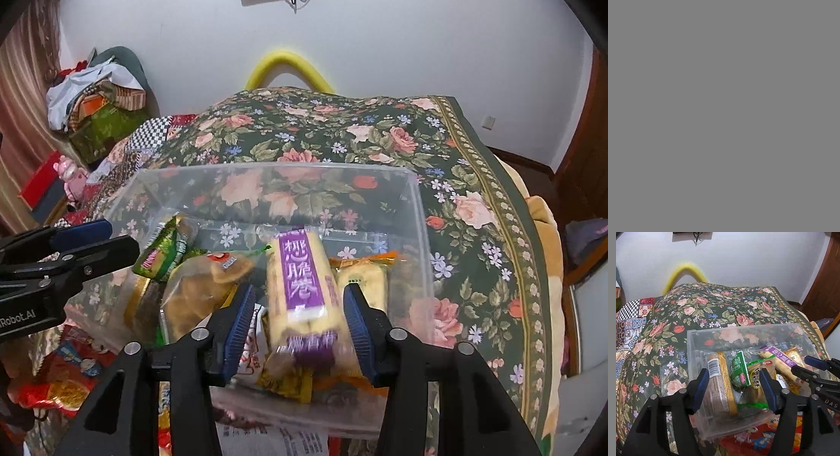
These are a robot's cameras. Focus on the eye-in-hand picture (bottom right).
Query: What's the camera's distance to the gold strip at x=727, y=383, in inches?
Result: 6.4 in
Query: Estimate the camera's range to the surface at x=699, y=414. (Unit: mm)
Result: 101 mm
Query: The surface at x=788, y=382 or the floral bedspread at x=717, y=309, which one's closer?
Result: the surface at x=788, y=382
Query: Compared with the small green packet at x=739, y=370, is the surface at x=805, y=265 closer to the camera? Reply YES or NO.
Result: NO
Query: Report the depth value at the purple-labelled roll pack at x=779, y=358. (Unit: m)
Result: 0.202 m
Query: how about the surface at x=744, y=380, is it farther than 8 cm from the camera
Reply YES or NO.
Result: YES
